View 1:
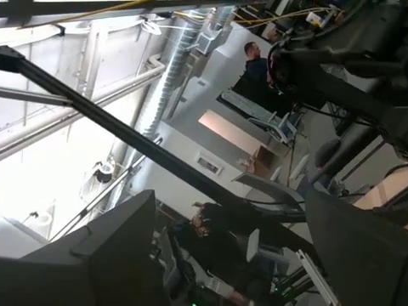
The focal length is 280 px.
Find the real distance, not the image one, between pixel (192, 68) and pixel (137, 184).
8.0 ft
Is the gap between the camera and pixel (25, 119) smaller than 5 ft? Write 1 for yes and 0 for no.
0
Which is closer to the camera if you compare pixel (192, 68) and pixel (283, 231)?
pixel (283, 231)
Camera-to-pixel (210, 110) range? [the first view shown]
17.7 ft
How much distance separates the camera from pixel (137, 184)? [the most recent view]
16.3 ft
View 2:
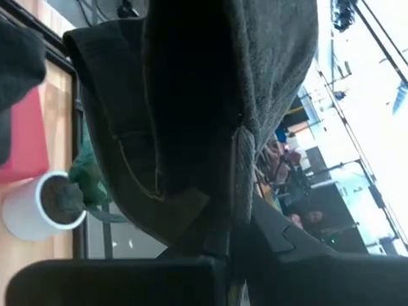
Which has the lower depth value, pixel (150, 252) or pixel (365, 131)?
pixel (150, 252)
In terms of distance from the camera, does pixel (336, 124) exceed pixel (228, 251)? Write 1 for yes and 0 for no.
1
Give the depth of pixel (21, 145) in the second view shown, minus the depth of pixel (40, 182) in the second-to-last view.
-10.8 ft
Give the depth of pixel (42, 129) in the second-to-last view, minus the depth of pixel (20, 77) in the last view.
8.4 ft
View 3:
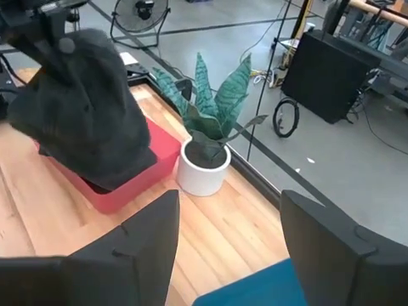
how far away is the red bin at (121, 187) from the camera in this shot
1.4 ft
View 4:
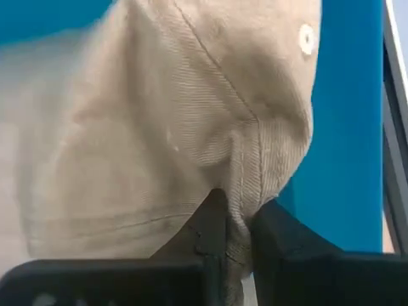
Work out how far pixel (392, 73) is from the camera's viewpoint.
0.6 ft
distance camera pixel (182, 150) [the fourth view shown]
0.4 ft
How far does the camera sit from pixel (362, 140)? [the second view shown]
12.0 ft
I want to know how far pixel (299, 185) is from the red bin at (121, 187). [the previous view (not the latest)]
5.0 ft
